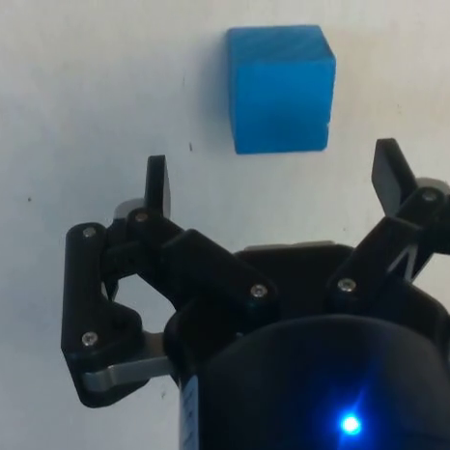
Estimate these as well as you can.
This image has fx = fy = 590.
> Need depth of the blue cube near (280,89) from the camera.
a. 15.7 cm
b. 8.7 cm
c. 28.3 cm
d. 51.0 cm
c
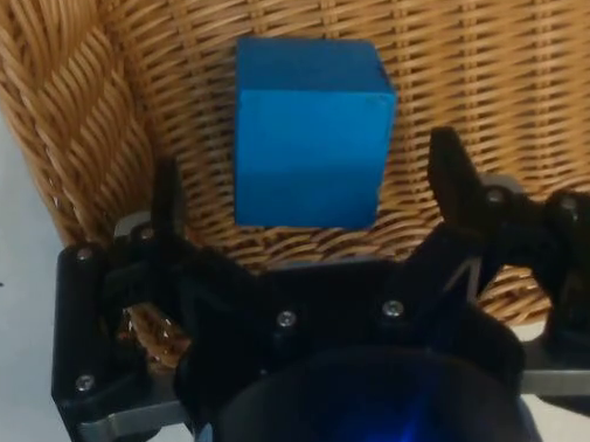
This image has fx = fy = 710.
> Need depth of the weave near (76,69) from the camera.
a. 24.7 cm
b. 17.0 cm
a
